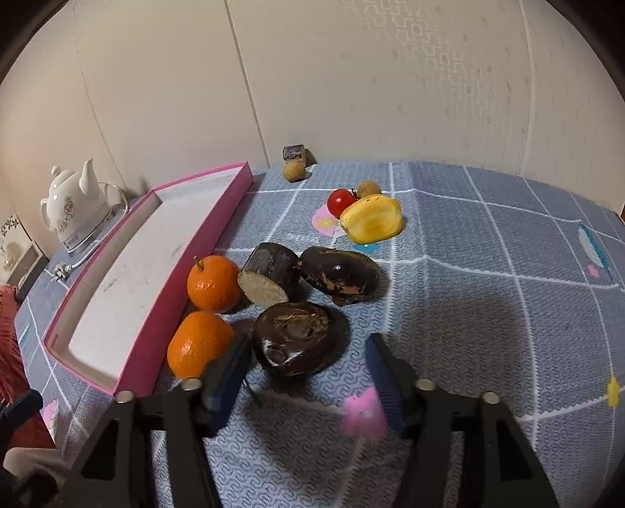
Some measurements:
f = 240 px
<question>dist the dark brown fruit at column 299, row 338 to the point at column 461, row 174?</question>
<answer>approx. 28.4 centimetres</answer>
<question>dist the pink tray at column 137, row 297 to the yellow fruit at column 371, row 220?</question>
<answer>approx. 22.3 centimetres</answer>
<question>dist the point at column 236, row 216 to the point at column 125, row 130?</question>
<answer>approx. 38.1 centimetres</answer>
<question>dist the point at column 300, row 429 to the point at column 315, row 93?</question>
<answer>approx. 34.2 centimetres</answer>
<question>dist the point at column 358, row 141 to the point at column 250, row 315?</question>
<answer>approx. 26.4 centimetres</answer>
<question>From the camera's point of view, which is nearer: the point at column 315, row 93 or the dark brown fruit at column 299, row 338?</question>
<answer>the dark brown fruit at column 299, row 338</answer>
